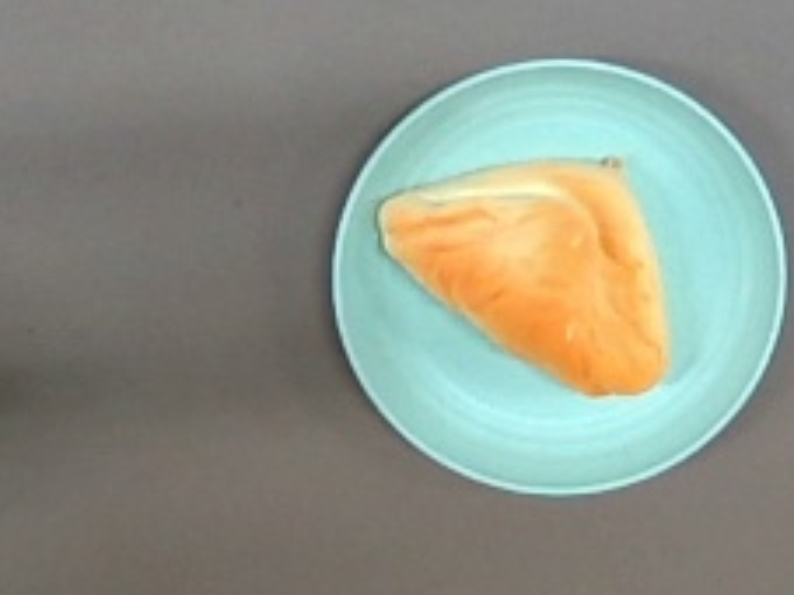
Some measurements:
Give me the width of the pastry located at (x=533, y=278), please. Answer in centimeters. 9.5 cm
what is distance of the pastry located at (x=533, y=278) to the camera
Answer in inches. 22.6 in
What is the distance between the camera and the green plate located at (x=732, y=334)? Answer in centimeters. 61.1 cm
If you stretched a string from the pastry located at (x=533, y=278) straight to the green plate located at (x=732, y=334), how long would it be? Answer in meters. 0.102 m
